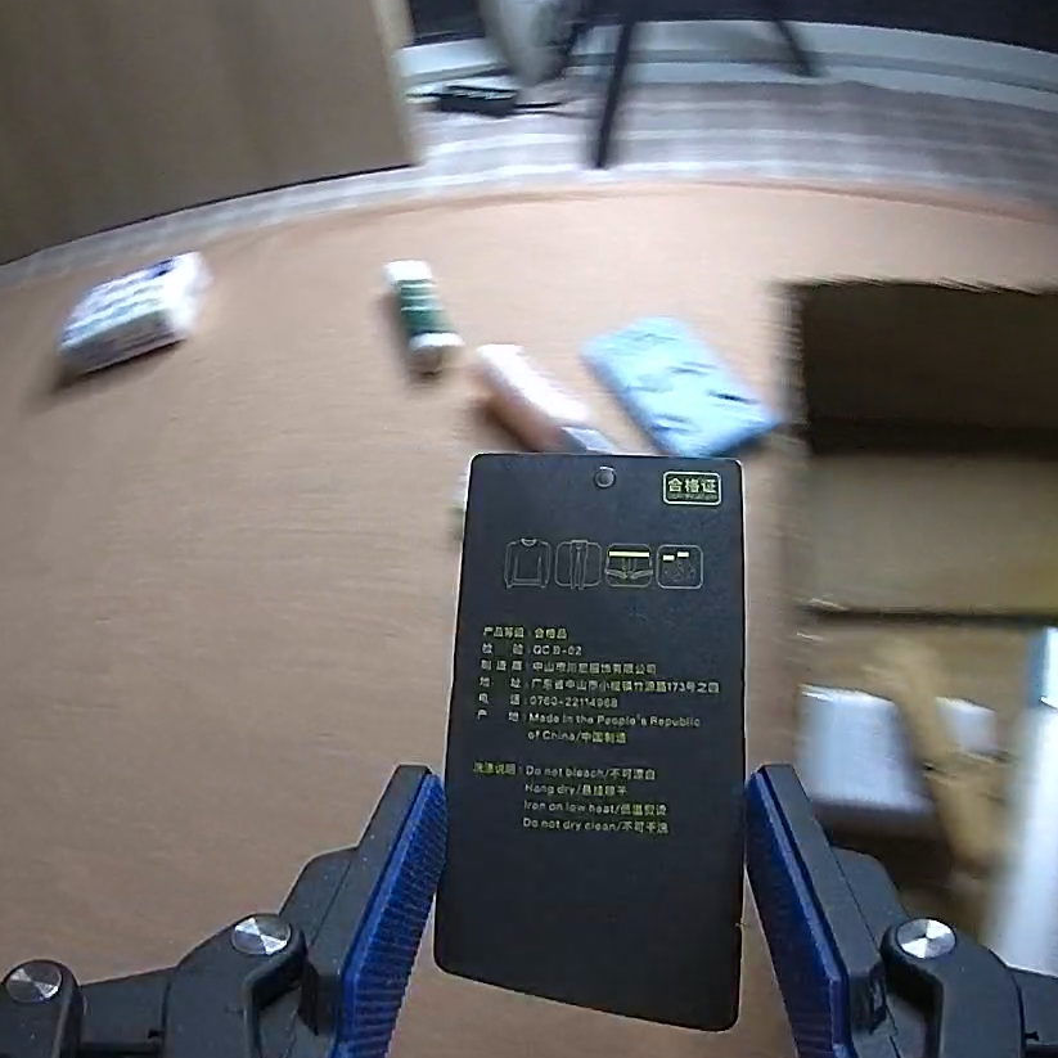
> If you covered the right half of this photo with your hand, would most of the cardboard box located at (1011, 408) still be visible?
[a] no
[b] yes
a
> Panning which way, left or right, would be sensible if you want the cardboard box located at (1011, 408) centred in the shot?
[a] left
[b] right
b
